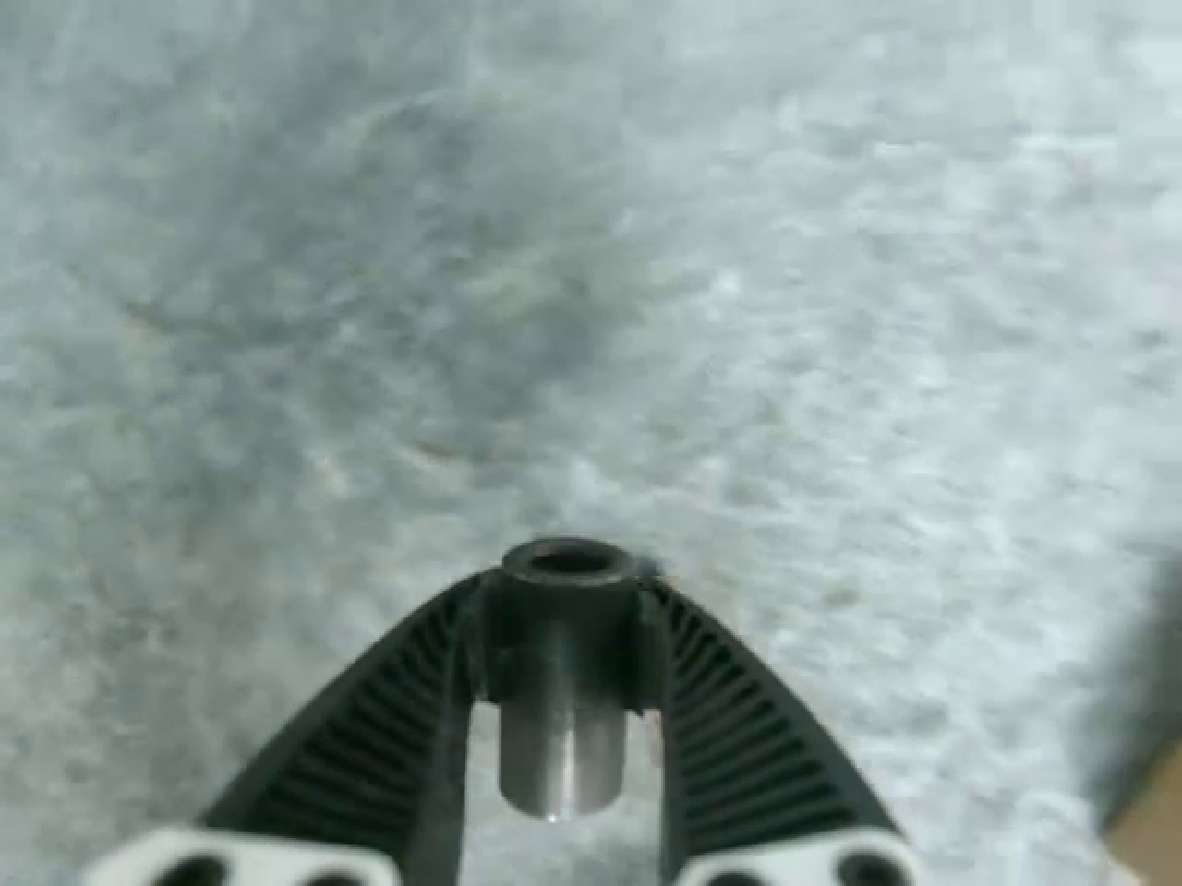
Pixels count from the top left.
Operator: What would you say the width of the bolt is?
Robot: roughly 0.020 metres
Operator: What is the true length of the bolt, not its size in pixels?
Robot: Looks like 0.040 metres.
